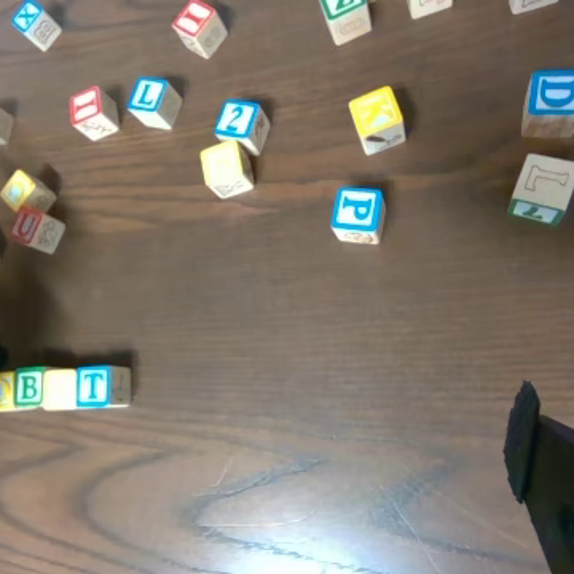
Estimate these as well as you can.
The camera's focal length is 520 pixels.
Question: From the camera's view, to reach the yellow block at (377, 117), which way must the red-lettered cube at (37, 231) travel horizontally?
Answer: right

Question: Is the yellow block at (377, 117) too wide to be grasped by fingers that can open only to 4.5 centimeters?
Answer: No

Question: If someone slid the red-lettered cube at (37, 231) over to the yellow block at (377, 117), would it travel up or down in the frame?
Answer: up

